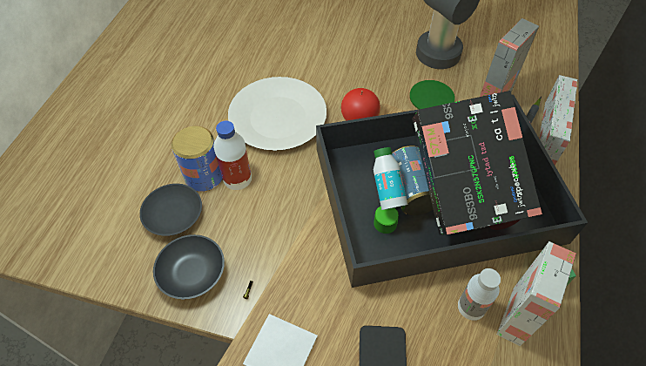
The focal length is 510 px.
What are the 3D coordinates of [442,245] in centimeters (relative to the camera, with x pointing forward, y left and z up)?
(89.2, -21.1, -11.0)

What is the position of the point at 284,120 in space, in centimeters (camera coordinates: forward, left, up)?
(105.9, 8.1, 13.0)

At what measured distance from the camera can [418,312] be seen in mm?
827

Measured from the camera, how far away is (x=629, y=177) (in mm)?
1331

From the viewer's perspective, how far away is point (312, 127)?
1.034m

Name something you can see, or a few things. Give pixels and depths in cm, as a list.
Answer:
- box [509, 57]: 94.4 cm
- bottle [232, 157]: 88.3 cm
- bowl [188, 267]: 87.1 cm

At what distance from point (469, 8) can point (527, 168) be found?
1.350 feet

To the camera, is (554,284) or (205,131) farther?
(205,131)

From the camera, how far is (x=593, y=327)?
1.346 m

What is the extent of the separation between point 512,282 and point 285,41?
0.740 m

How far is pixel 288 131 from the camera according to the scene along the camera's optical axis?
1043mm

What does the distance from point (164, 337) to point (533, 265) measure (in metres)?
1.245

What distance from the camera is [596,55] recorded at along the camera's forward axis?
7.762 feet

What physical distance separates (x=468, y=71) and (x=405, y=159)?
1.210 ft

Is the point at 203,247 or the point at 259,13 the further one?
the point at 259,13

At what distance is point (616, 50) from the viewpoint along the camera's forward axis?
5.395ft

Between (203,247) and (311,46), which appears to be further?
(311,46)

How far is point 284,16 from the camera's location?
4.129ft
